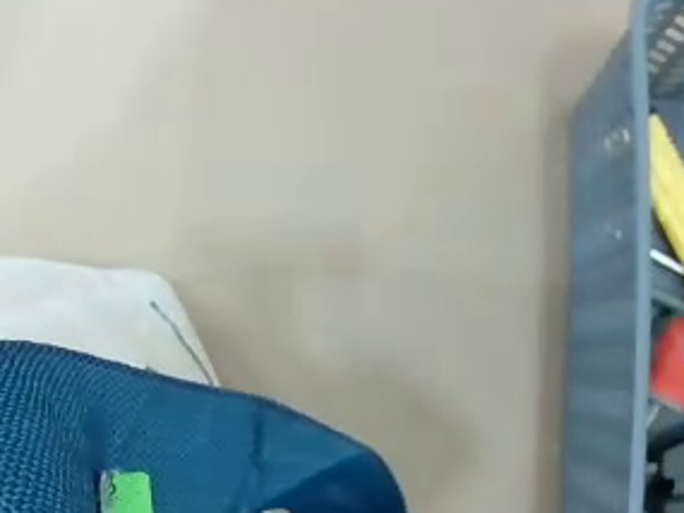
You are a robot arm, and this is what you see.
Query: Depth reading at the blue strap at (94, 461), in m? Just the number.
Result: 0.140
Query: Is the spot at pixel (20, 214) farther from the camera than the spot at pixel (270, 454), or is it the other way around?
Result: spot at pixel (20, 214)
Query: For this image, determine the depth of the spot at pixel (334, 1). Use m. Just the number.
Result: 0.342
